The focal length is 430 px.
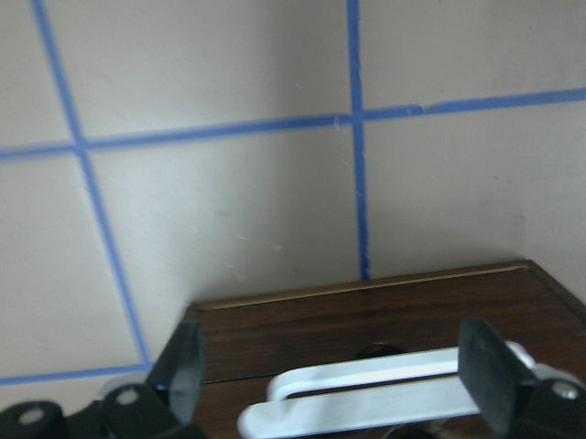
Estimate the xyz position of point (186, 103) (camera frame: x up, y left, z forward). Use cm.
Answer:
(9.4, 9.3, 35.0)

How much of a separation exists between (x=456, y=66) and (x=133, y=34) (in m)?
0.26

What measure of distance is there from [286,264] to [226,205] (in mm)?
82

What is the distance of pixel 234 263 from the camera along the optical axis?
1.346 ft

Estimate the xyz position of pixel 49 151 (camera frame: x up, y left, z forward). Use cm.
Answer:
(5.7, 21.2, 36.2)

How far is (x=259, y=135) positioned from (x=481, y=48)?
0.19m

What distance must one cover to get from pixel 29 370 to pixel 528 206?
1.745ft

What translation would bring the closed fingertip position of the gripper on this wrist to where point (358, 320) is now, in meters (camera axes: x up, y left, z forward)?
(-0.050, -0.039, 0.211)

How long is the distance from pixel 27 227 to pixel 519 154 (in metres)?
0.45

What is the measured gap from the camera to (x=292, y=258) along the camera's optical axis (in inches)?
16.15

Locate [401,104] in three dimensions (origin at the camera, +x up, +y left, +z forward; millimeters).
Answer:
(94, -84, 356)

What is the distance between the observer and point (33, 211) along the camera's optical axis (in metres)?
0.38

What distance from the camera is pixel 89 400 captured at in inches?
18.56

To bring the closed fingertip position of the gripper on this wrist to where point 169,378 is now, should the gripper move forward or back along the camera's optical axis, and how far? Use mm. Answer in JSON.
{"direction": "back", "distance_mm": 50}

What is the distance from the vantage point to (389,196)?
388mm

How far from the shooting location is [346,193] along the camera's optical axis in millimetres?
386

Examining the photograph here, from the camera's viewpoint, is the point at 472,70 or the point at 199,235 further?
the point at 199,235

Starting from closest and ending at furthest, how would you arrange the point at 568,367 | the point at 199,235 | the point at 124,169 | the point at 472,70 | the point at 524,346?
the point at 568,367
the point at 524,346
the point at 472,70
the point at 124,169
the point at 199,235

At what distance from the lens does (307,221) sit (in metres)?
0.40

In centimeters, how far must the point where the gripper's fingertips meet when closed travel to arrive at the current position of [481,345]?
5.4

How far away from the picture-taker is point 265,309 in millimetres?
394

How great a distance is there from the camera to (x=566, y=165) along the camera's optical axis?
15.07 inches

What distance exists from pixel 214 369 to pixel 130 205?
0.16m

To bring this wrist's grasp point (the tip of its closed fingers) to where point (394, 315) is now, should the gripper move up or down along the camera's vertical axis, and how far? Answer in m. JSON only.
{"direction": "down", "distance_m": 0.046}

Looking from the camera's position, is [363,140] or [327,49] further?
[363,140]

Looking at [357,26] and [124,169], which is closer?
[357,26]

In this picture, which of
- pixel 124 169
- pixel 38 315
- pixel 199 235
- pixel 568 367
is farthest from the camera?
pixel 38 315
